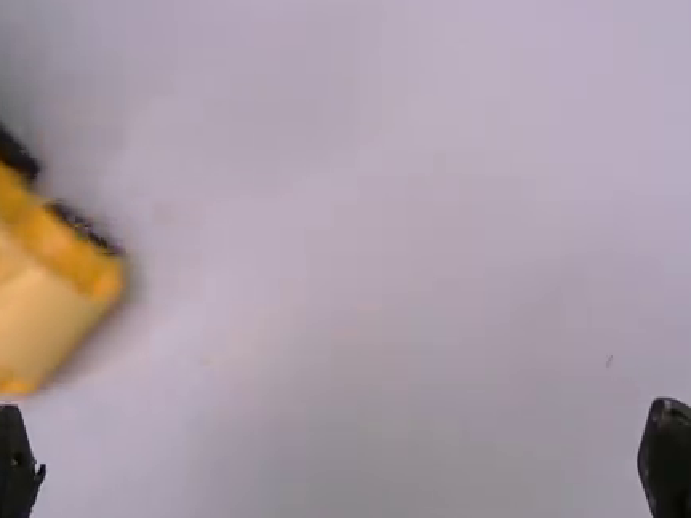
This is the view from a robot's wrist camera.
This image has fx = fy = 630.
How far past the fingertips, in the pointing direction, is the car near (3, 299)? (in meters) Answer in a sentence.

The gripper's remaining advance to be level with the car near (3, 299) is 0.085 metres.

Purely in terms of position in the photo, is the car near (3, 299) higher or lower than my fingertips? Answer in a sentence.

In the photo, the car near (3, 299) appears higher than the fingertips.

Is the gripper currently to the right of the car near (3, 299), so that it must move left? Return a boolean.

True

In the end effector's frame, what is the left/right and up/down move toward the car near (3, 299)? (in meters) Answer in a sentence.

The sideways and vertical offset from the gripper's axis to the car near (3, 299) is 0.099 metres left and 0.033 metres down.

